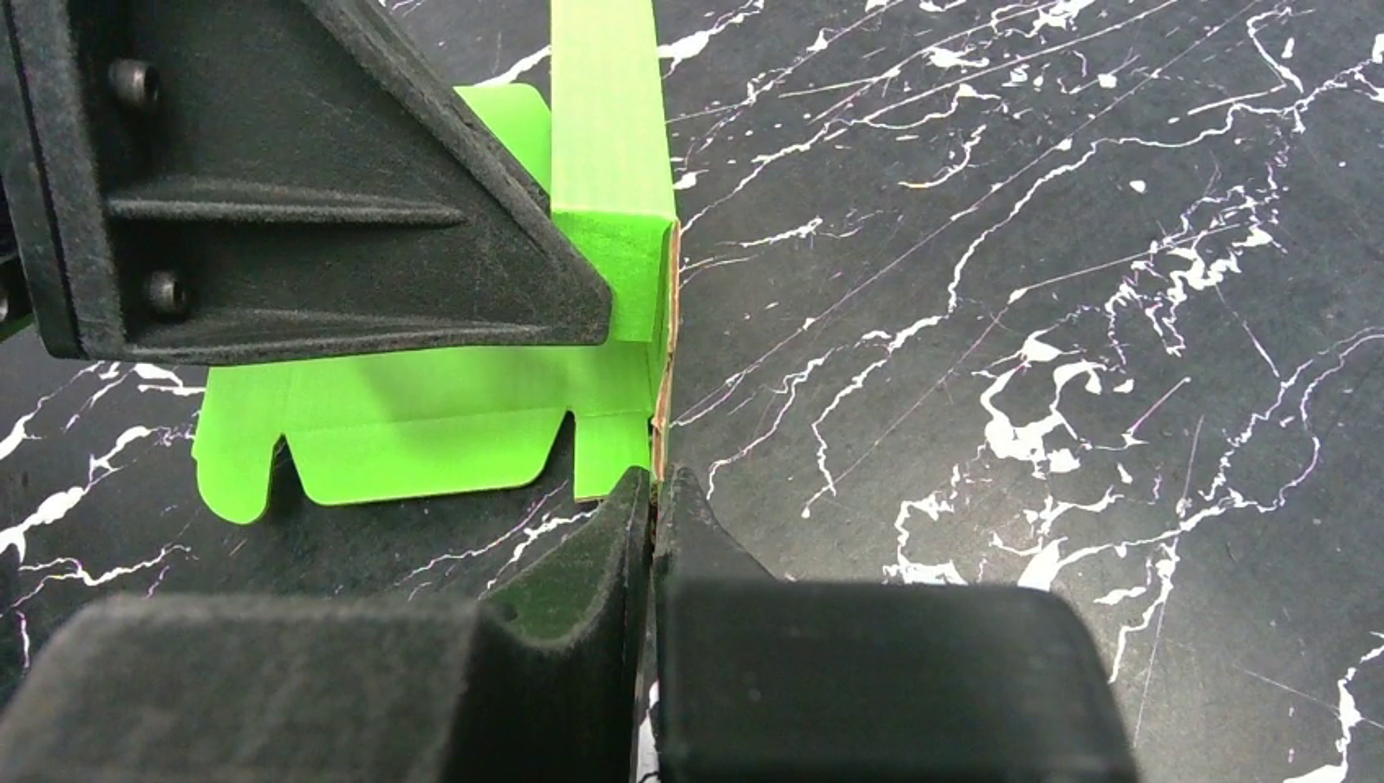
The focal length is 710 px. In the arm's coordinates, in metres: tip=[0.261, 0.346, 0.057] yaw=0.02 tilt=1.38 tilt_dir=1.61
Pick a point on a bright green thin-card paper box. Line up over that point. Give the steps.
Bright green thin-card paper box: at (415, 423)
Going straight down, the gripper lands at: (677, 542)
Error right in the picture ≈ -0.075 m
Error up in the picture ≈ 0.037 m
Picture right, in the arm's axes = (cos(yaw), sin(yaw)) = (cos(0.02), sin(0.02)) = (1.000, 0.020)
Picture up, in the arm's axes = (-sin(yaw), cos(yaw)) = (-0.020, 1.000)
Move = error right · picture right + error up · picture up = -0.075 · (1.000, 0.020) + 0.037 · (-0.020, 1.000) = (-0.076, 0.035) m
New position = tip + move = (0.261, 0.346) + (-0.076, 0.035) = (0.185, 0.381) m
Distance to move = √((-0.076)² + 0.035²) = 0.084 m
Lined up before the move (within 0.02 m)? 0.084 ≥ 0.02, so no
